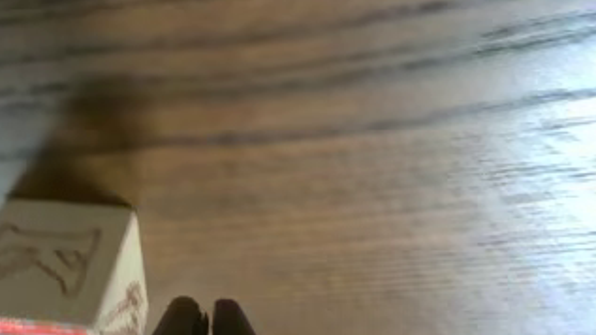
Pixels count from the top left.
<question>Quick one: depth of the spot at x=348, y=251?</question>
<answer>5.0 inches</answer>
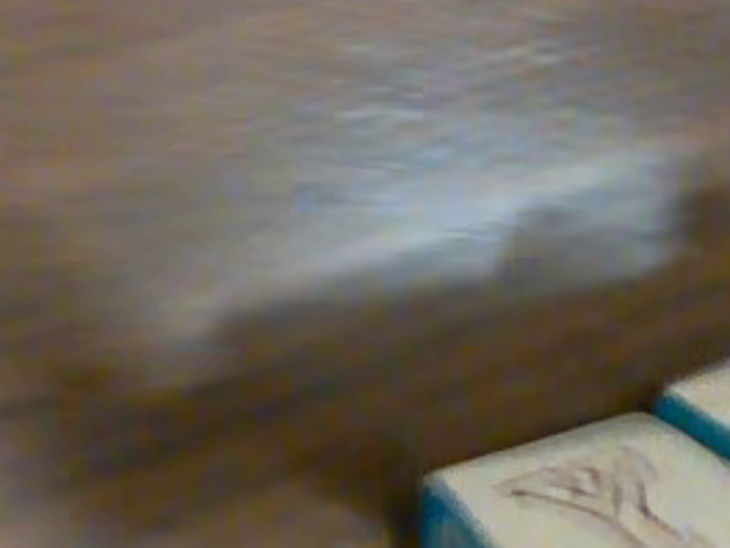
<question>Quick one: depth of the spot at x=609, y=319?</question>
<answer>4.0 inches</answer>
